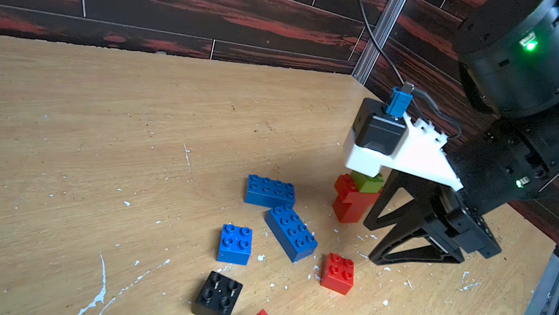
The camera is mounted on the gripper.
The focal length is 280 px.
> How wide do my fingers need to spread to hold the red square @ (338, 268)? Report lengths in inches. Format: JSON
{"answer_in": 1.3}
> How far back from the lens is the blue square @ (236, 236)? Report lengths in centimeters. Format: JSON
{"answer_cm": 28.8}
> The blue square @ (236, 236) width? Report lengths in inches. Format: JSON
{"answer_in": 1.2}
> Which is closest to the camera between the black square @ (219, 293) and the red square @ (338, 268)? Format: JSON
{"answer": "black square"}
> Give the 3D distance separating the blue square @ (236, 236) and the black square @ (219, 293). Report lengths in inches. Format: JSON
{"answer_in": 2.4}
